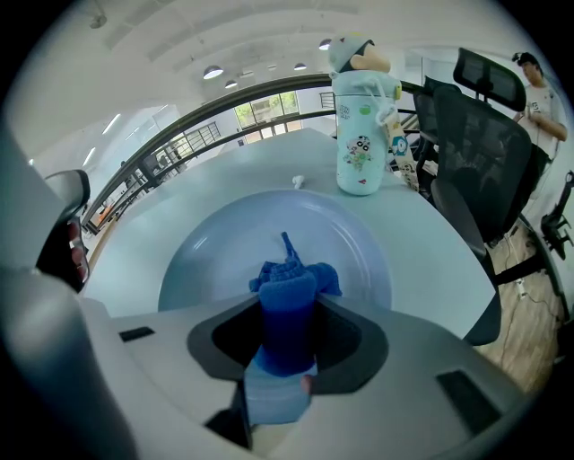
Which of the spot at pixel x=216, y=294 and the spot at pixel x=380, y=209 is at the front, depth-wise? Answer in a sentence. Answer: Between the spot at pixel x=216, y=294 and the spot at pixel x=380, y=209, the lens is nearest to the spot at pixel x=216, y=294.
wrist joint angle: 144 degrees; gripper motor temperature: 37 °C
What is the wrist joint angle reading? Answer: 144 degrees
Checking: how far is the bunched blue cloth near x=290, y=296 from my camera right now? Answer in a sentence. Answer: The distance from the camera to the bunched blue cloth near x=290, y=296 comes out to 7.9 cm.
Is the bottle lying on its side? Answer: No, it's upright.
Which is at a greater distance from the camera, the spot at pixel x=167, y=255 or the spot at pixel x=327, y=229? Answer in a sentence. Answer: Ranking the spot at pixel x=167, y=255 and the spot at pixel x=327, y=229 by depth, the farther comes out as the spot at pixel x=167, y=255.
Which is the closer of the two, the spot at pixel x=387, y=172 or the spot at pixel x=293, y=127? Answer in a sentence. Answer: Between the spot at pixel x=387, y=172 and the spot at pixel x=293, y=127, the one closer to the camera is the spot at pixel x=387, y=172.
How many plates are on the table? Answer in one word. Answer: One
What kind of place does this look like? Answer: It looks like a bright indoor office or workspace with a white table.
